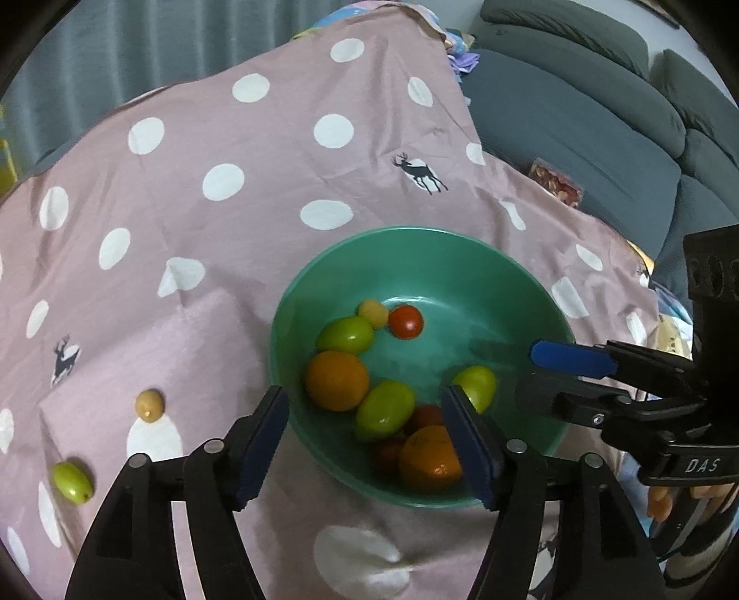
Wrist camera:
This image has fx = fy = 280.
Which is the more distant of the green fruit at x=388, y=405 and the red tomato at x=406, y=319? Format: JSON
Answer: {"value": "red tomato"}
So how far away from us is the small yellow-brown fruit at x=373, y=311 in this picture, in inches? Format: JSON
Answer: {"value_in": 9.6}
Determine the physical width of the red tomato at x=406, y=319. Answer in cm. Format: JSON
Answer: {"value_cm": 3.1}
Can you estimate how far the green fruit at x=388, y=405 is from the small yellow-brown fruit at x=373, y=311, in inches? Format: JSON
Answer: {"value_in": 3.5}
